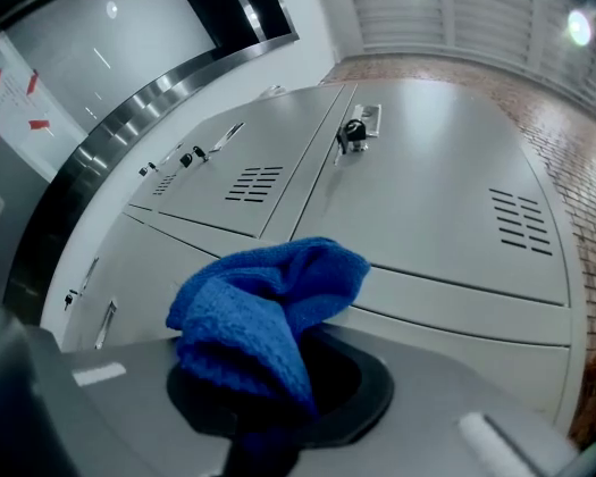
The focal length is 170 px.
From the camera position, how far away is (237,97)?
0.712 m

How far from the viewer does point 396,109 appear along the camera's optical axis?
210 millimetres

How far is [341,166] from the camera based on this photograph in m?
0.177

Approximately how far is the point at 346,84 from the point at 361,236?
0.409 meters

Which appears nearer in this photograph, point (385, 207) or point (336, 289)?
point (336, 289)

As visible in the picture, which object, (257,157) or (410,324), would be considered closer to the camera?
(410,324)

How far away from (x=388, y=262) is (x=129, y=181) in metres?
0.754

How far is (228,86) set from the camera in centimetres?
65.1

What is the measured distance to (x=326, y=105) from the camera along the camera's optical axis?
0.275 metres

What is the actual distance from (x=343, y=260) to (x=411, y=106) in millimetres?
296

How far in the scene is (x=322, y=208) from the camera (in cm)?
15.6

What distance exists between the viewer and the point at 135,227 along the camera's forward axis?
10.93 inches

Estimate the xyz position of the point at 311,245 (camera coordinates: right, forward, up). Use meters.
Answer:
(0.008, 0.096, -0.004)

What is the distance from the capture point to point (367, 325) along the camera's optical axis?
10.0 cm

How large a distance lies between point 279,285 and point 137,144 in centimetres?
73.7

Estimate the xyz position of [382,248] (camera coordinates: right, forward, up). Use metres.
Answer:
(0.063, 0.122, -0.007)

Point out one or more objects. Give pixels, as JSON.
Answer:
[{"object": "blue cloth", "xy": [261, 311]}]
